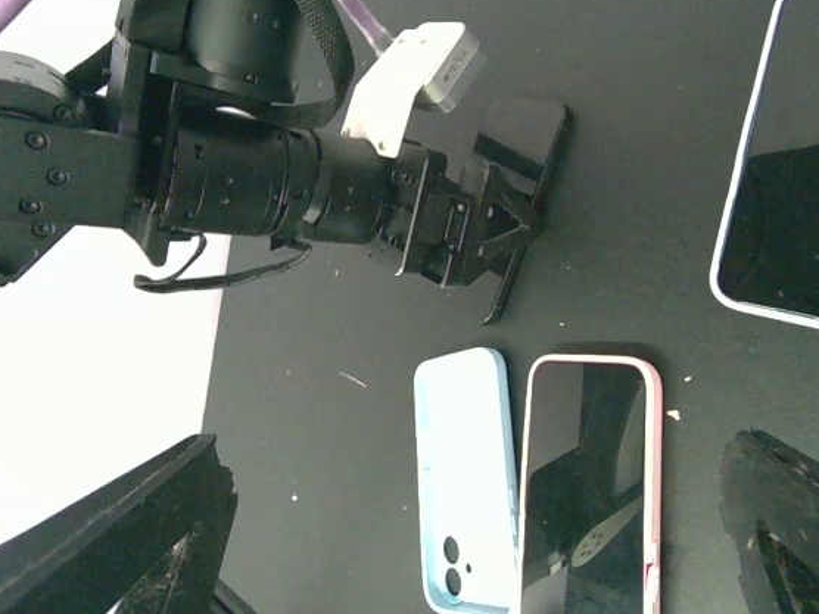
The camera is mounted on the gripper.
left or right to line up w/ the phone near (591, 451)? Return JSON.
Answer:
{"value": "right"}
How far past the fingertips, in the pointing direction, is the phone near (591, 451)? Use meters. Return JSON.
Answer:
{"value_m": 0.147}
